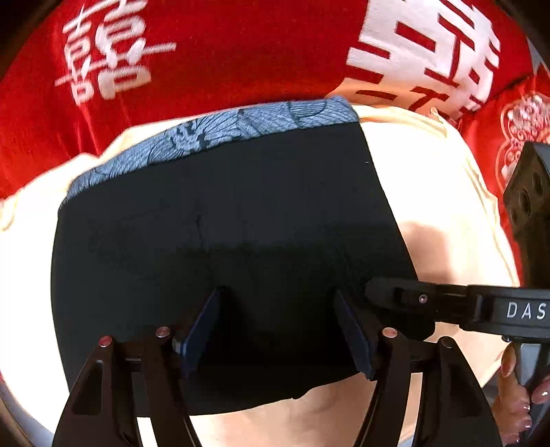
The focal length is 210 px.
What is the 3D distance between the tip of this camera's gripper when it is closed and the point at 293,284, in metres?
0.015

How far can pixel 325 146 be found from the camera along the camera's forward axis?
17.7 centimetres

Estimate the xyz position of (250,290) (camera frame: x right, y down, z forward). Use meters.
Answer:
(-0.017, 0.038, 0.138)

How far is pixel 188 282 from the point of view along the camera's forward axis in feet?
0.449

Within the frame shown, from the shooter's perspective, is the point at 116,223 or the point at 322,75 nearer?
the point at 116,223

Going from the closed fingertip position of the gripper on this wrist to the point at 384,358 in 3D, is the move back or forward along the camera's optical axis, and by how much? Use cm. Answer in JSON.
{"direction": "back", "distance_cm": 6.7}

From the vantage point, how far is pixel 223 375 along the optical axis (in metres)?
0.120

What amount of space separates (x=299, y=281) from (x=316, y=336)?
1.61 inches

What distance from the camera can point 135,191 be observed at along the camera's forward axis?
0.516ft

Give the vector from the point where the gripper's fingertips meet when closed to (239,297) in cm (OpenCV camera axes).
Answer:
(-2.4, 0.8, 0.5)

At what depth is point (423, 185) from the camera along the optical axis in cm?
20.4

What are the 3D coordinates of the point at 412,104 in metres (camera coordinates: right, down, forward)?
(0.222, -0.210, 0.244)

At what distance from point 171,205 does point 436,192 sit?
0.938ft

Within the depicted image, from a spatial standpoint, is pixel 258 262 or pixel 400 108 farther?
pixel 400 108

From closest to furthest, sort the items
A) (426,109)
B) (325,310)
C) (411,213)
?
(325,310) → (411,213) → (426,109)

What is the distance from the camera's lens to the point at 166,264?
140 millimetres

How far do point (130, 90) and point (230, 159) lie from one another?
0.164 m

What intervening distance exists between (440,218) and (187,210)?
26.2cm

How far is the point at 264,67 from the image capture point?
0.189 m

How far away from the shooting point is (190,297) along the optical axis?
133 millimetres

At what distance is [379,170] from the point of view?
0.664 feet

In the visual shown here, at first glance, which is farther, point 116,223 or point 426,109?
point 426,109

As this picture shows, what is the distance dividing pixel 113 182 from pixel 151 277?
0.109 m

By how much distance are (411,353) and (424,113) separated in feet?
1.268

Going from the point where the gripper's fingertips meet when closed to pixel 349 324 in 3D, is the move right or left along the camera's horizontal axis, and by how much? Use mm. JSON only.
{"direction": "right", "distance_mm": 36}

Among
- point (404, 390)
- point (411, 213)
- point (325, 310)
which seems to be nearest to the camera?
point (404, 390)

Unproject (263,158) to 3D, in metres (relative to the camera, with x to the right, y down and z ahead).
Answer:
(-0.011, -0.062, 0.168)
